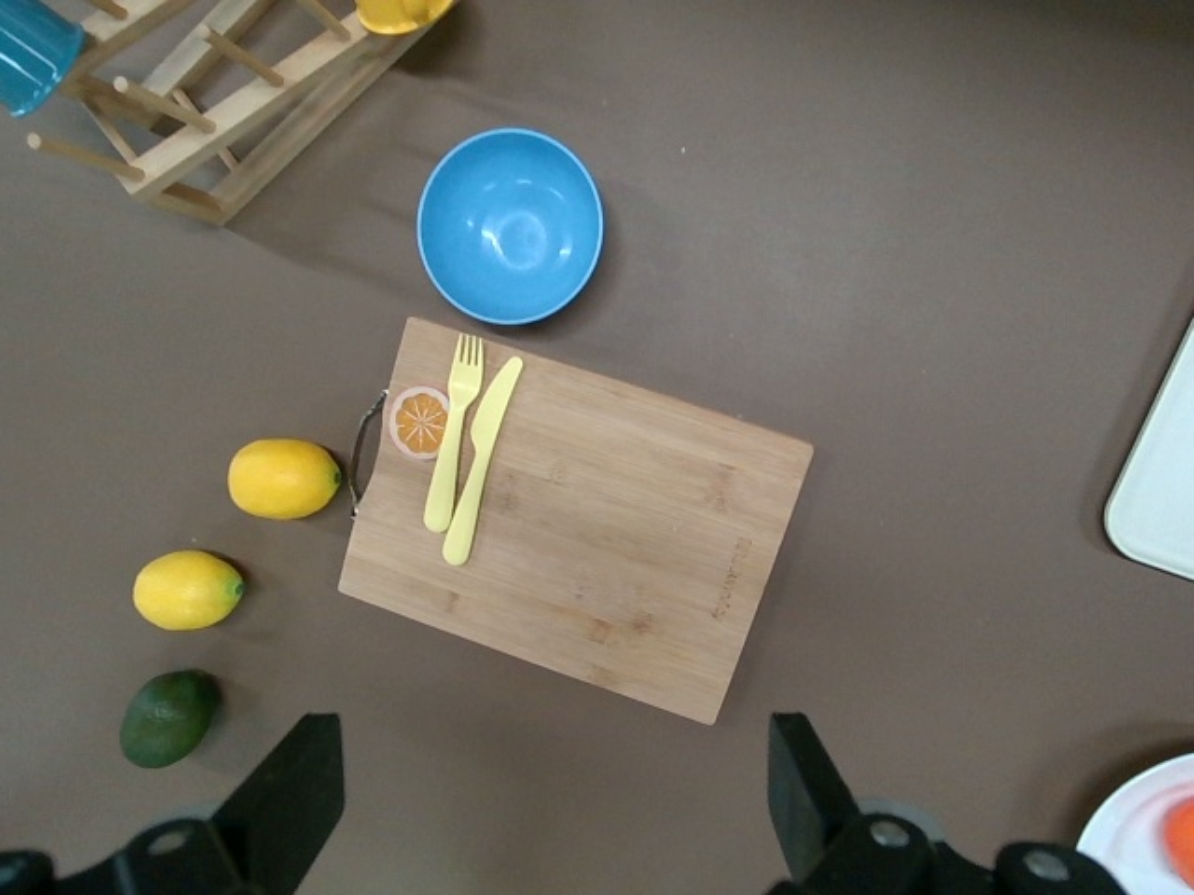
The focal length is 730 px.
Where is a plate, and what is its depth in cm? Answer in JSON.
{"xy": [1122, 838], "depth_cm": 54.7}
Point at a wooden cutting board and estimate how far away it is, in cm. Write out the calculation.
Location: (637, 511)
Edge pixels: (380, 452), (764, 586)
Size in pixels = √((764 - 380)² + (586 - 452)²) = 407 px
True size ≈ 32.2 cm
Depth = focal length · true size / size in pixels = 730 · 32.2 / 407 = 57.8 cm
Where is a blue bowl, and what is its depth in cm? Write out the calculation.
Location: (512, 224)
Edge pixels: (509, 129), (509, 323)
Size in pixels = 323 - 129 = 194 px
True size ≈ 13.5 cm
Depth = focal length · true size / size in pixels = 730 · 13.5 / 194 = 50.8 cm
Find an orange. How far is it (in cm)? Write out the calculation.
Location: (416, 418)
Edge pixels: (417, 386), (417, 457)
Size in pixels = 457 - 386 = 71 px
True size ≈ 5.6 cm
Depth = focal length · true size / size in pixels = 730 · 5.6 / 71 = 57.6 cm
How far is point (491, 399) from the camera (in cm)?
56.5
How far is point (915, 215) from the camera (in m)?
0.525
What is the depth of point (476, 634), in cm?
59.2
